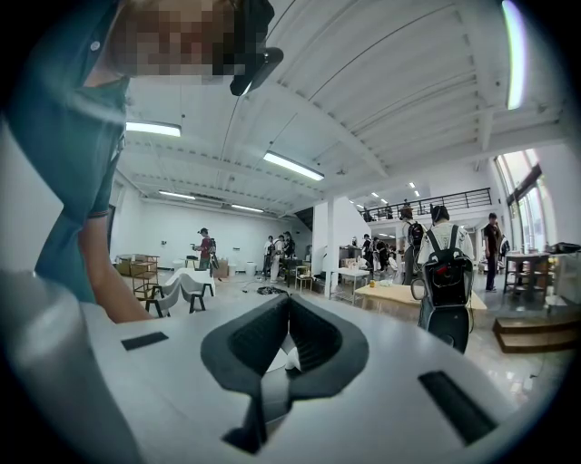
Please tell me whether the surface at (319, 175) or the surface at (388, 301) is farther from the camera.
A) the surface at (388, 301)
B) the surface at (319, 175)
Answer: B
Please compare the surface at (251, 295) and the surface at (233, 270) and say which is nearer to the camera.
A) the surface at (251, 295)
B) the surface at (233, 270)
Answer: A
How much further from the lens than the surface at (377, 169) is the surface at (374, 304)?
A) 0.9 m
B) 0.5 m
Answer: B
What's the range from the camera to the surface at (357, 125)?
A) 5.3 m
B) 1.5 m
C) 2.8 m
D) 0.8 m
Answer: B
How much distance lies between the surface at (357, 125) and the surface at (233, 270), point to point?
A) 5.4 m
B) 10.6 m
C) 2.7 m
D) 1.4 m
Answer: A
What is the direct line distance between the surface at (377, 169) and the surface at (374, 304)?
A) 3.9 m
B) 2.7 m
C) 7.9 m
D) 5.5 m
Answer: B
